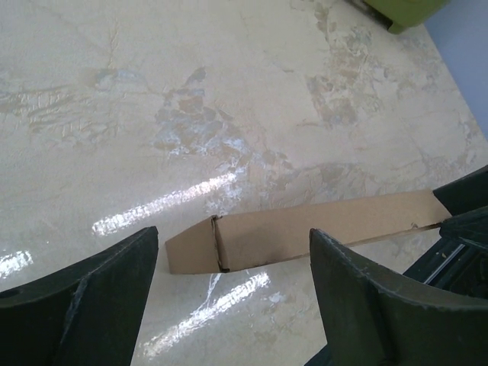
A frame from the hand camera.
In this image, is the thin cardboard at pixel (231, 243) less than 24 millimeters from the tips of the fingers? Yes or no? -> Yes.
